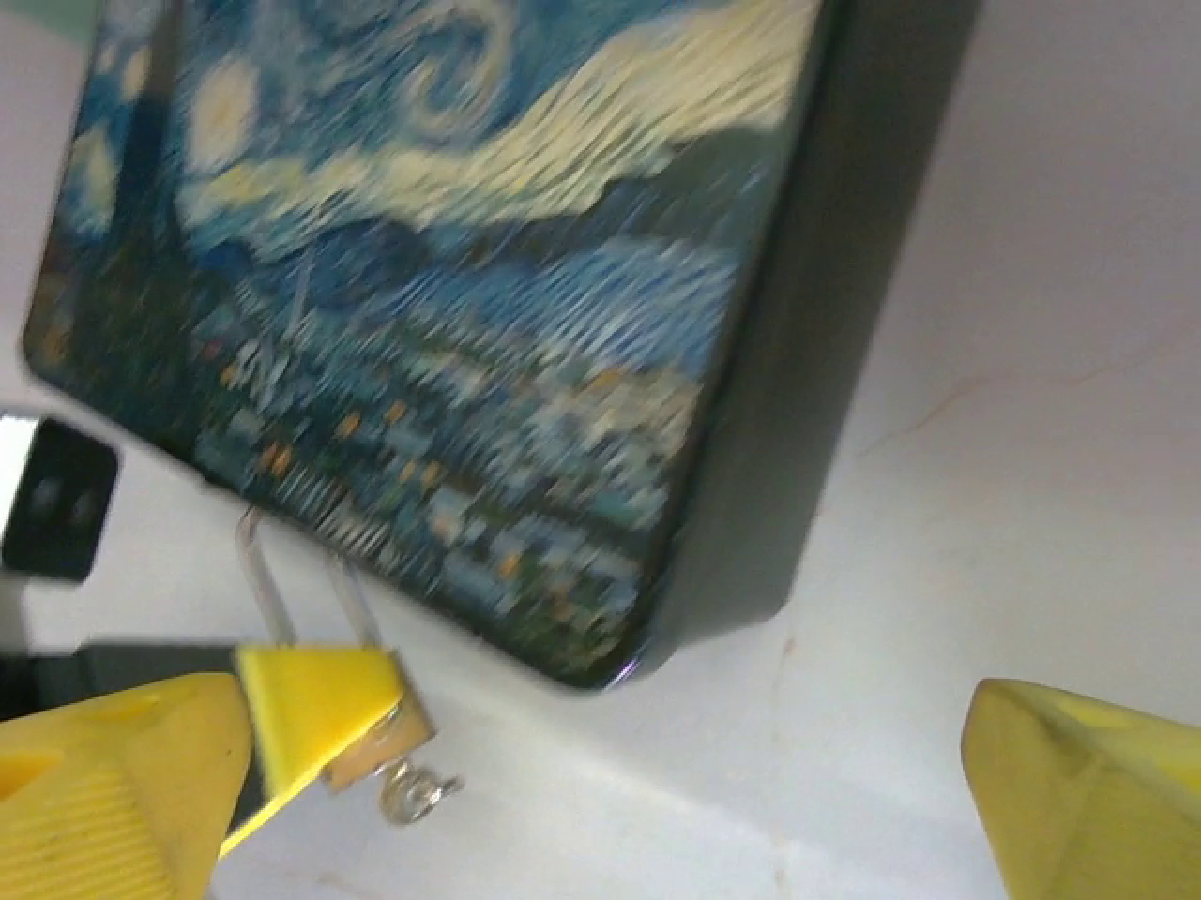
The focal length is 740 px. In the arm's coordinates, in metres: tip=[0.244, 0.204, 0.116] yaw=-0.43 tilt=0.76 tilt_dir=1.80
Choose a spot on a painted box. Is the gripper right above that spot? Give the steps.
Painted box: pixel (490, 282)
Spot straight below the gripper: (815, 629)
Gap right in the image ~ -0.034 m
Gap up in the image ~ 0.068 m
Image right, in the arm's axes = (cos(yaw), sin(yaw)) = (cos(-0.43), sin(-0.43)) = (0.909, -0.417)
Image up, in the arm's axes = (-sin(yaw), cos(yaw)) = (0.417, 0.909)
Move = gap right * image right + gap up * image up = -0.034 * (0.909, -0.417) + 0.068 * (0.417, 0.909) = (-0.003, 0.076) m
Target = tip + move = (0.244, 0.204) + (-0.003, 0.076) = (0.241, 0.280) m
Length of the move = sqrt((-0.003)**2 + 0.076**2) = 0.076 m
Lined up (within 0.02 m)? 0.076 >= 0.02, so no
